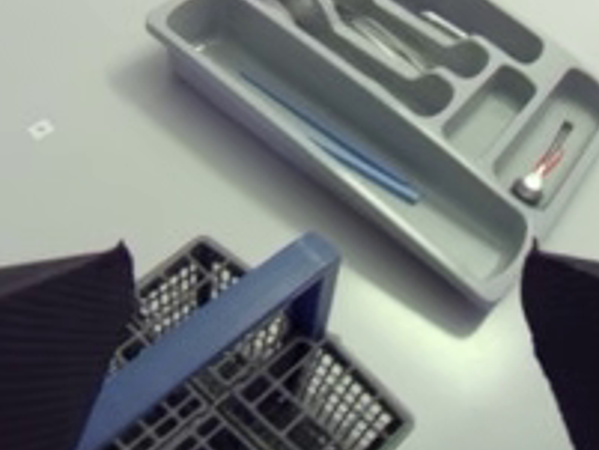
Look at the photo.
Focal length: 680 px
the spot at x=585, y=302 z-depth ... 8.6 cm
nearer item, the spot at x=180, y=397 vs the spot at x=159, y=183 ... the spot at x=180, y=397
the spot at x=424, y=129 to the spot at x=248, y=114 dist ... 13.8 cm
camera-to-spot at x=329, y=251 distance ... 25.8 cm
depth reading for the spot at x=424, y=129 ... 51.6 cm
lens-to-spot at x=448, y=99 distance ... 55.4 cm
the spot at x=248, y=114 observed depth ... 52.1 cm
